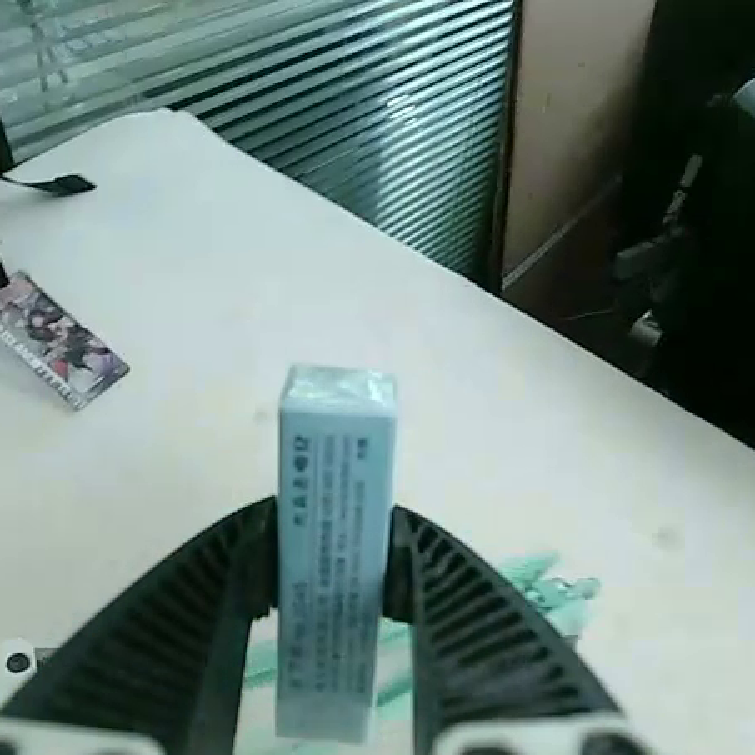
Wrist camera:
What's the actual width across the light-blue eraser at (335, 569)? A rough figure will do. 18 millimeters
